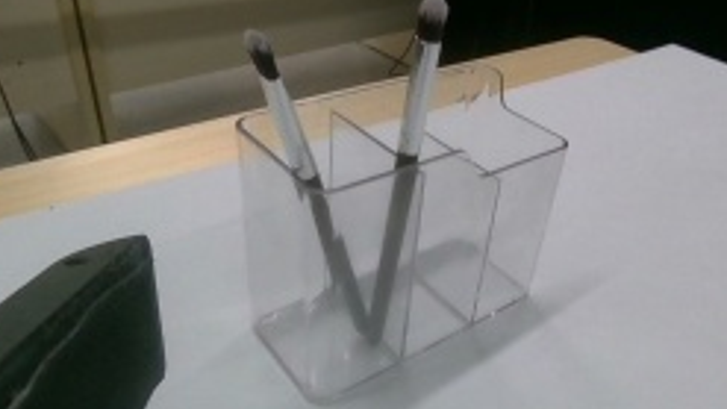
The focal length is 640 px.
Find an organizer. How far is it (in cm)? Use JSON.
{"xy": [351, 316], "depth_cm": 23.6}
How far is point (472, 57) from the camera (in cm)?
156.6
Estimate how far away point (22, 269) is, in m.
0.306
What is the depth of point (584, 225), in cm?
37.5
